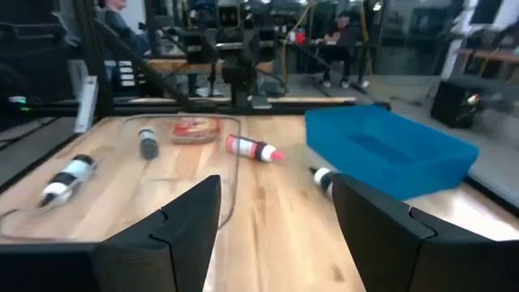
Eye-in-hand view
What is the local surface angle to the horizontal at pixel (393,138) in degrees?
82 degrees

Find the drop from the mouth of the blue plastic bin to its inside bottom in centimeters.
6.2 centimeters

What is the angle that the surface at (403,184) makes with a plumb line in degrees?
5 degrees

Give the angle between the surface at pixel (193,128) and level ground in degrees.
6 degrees

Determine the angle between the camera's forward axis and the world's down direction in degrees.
64 degrees

